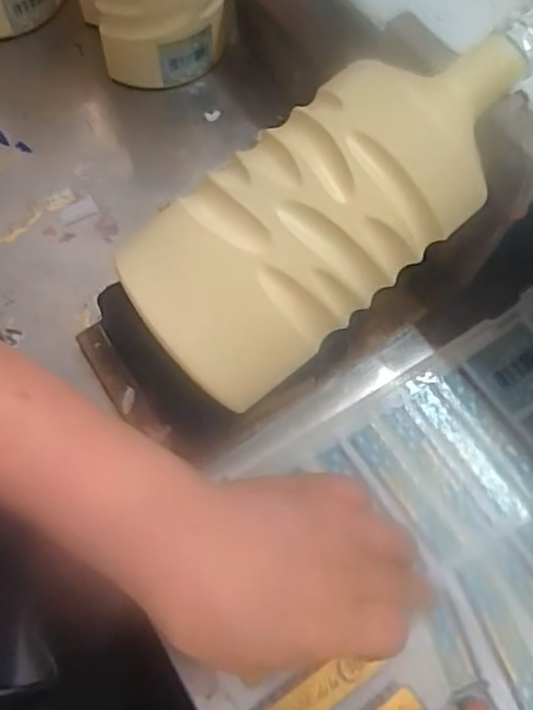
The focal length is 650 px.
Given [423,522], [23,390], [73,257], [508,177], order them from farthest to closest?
[73,257] > [423,522] > [508,177] > [23,390]

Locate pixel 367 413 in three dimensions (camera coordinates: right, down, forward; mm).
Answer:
(62, 35, 426)

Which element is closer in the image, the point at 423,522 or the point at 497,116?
the point at 497,116

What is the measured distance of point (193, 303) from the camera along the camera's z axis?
1.037 feet

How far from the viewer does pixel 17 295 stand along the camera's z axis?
1.439 feet

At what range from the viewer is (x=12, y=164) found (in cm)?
47.9

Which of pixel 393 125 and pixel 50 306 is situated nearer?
pixel 393 125

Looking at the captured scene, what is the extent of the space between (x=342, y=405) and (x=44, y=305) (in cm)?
21.2

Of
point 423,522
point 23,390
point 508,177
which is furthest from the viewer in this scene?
point 423,522

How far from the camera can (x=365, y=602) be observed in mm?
321

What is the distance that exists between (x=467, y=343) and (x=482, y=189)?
13.7 centimetres

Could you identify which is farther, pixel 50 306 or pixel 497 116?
pixel 50 306

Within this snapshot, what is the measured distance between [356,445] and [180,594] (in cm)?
16.5

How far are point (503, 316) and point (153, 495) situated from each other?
0.911 feet

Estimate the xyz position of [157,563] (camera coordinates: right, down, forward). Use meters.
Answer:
(-0.049, 0.090, 0.292)

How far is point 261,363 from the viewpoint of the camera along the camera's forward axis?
0.331 m

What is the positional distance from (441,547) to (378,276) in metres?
0.172

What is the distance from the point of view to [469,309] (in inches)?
18.03

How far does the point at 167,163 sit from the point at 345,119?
0.218 m

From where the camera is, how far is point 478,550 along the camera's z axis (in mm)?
401

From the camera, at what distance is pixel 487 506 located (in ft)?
1.342

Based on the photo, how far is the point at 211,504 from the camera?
0.303 metres

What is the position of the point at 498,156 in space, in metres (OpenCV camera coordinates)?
(0.116, -0.102, 0.334)
